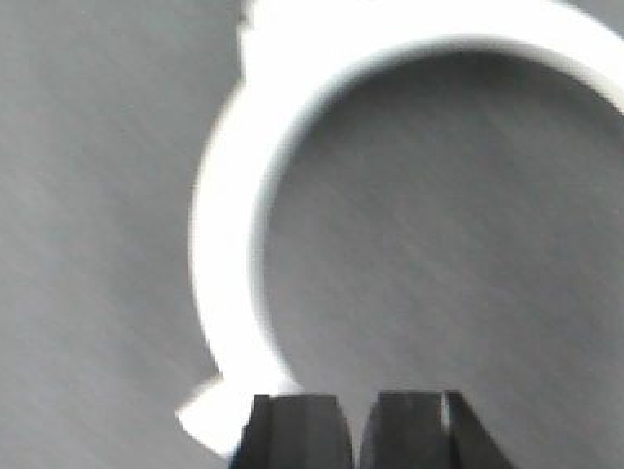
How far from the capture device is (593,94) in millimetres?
195

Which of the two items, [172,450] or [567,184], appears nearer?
[567,184]

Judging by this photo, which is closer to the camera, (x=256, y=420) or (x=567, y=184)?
(x=256, y=420)

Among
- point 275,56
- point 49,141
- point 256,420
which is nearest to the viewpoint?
point 256,420

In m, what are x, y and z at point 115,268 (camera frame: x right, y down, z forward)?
(-0.052, 0.009, 0.218)

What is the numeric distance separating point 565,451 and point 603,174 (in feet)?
0.234

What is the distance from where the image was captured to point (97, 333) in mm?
221

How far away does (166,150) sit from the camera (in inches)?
8.37

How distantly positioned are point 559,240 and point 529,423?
48 mm

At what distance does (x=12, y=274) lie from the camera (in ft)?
0.732

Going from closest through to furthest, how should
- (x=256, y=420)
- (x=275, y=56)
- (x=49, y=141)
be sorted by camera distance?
(x=256, y=420) → (x=275, y=56) → (x=49, y=141)

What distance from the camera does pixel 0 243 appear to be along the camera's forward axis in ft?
0.730

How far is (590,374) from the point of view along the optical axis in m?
0.203

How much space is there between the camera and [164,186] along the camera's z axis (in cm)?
21.4

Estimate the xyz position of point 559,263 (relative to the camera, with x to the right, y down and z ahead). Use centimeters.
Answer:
(6.2, 0.7, 20.1)

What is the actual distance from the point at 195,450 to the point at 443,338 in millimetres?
73

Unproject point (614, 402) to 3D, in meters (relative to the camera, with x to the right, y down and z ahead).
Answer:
(0.077, 0.043, 0.203)

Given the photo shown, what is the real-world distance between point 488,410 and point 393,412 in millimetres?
110

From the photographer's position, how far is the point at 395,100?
7.98 inches

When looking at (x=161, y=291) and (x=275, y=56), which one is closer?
(x=275, y=56)

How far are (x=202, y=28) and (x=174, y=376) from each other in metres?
0.091

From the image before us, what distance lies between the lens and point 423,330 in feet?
0.682

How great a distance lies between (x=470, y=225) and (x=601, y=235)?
0.032 m
